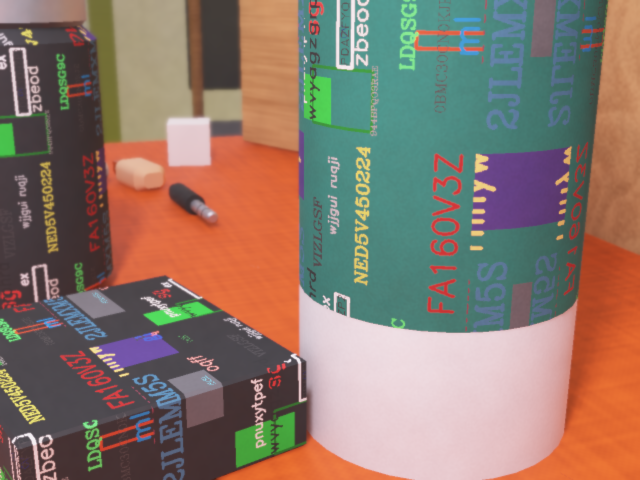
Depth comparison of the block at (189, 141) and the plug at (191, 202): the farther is the block.
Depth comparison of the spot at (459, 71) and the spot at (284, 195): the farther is the spot at (284, 195).
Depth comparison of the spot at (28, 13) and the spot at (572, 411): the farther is the spot at (28, 13).
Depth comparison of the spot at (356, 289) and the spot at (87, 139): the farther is the spot at (87, 139).
